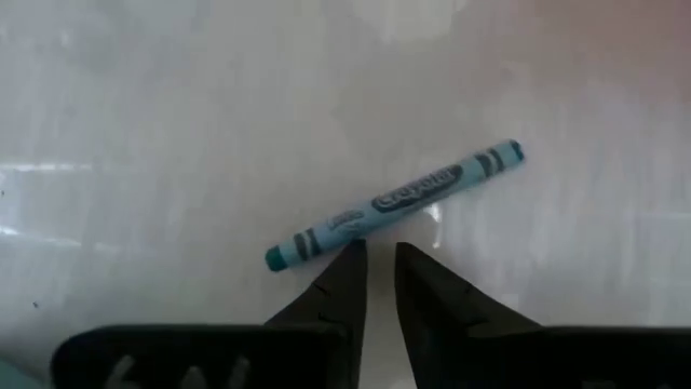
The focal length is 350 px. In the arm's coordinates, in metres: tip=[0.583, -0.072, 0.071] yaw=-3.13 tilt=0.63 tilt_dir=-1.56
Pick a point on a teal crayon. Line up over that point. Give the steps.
Teal crayon: pixel (394, 205)
Where the gripper would land: (384, 256)
Error right in the picture ≈ 0.003 m
Error up in the picture ≈ 0.015 m
Picture right, in the arm's axes = (cos(yaw), sin(yaw)) = (cos(-3.13), sin(-3.13)) = (-1.000, -0.012)
Picture up, in the arm's axes = (-sin(yaw), cos(yaw)) = (0.012, -1.000)
Move = error right · picture right + error up · picture up = 0.003 · (-1.000, -0.012) + 0.015 · (0.012, -1.000) = (-0.003, -0.015) m
Goal = tip + move = (0.583, -0.072) + (-0.003, -0.015) = (0.580, -0.087) m
Distance to move = √((-0.003)² + (-0.015)²) = 0.015 m
Lined up to begin with (within 0.02 m)? 0.015 < 0.02, so yes
